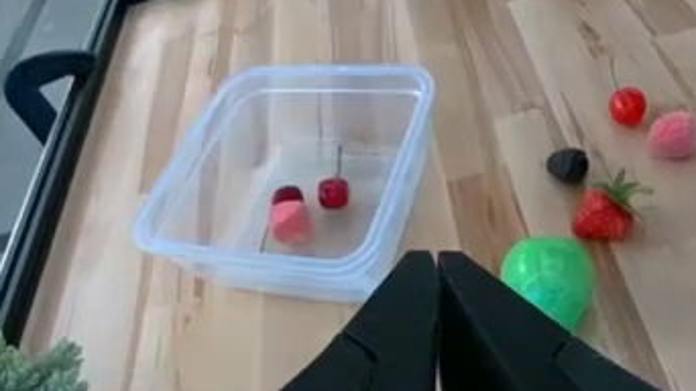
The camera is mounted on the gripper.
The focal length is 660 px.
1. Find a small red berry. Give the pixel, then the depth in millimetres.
<334, 196>, 466 millimetres
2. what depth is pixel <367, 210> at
468 millimetres
